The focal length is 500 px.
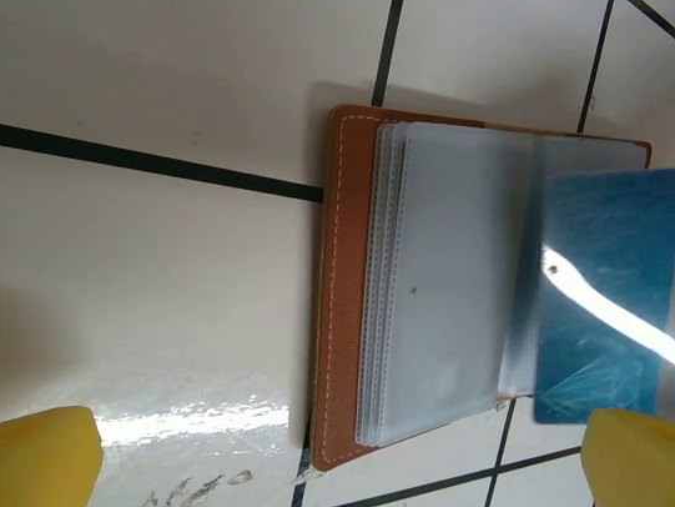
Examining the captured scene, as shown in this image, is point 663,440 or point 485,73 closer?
point 663,440

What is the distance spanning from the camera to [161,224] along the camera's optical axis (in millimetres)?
111

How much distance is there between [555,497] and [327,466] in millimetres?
161

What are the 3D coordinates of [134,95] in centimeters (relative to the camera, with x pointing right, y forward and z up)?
(-4.3, 10.3, 3.3)

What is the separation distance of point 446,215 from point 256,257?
2.16 inches

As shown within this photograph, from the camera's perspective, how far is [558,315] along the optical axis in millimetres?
153

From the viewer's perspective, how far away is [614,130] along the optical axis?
206mm

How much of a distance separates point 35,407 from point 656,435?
0.118 meters

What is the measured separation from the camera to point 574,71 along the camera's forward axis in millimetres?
183

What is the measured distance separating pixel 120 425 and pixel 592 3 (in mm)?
207

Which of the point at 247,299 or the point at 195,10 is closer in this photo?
the point at 195,10

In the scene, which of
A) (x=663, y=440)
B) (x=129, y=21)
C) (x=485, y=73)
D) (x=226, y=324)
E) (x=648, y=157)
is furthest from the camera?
(x=648, y=157)

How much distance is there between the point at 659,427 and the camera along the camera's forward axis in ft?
0.273

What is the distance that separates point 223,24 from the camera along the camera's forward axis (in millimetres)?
110

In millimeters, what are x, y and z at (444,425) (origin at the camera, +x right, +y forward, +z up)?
(36, 167, -58)

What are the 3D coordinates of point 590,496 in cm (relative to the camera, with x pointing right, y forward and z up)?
(13.7, 26.6, -13.1)

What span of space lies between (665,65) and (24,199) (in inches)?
9.95

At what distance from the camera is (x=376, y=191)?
13.3 cm

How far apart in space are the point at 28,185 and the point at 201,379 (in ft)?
0.196

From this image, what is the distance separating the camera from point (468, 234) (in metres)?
0.150

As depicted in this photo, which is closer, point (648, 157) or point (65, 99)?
point (65, 99)

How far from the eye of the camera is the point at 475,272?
6.14 inches

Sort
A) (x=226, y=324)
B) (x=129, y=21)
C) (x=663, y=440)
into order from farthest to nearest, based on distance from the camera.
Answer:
(x=226, y=324) → (x=129, y=21) → (x=663, y=440)
